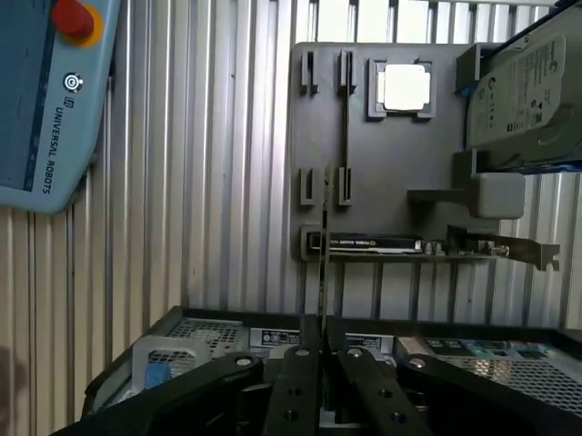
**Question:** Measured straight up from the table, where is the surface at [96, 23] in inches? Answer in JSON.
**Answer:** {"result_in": 1.7}

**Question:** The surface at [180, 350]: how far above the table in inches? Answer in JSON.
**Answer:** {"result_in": 5.3}

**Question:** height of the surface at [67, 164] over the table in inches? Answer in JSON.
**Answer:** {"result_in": 1.5}

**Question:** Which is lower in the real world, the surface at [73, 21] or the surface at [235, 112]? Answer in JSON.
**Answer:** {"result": "surface at [235, 112]"}

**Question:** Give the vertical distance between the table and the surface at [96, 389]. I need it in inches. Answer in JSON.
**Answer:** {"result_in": 6.3}

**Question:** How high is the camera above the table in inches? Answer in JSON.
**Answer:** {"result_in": 14.4}

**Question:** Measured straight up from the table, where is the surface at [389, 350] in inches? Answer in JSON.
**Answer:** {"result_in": 0.7}

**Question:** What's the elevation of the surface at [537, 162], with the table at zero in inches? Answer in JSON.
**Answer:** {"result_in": 4.4}

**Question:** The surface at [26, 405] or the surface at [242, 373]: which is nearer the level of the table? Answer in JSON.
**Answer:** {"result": "surface at [26, 405]"}

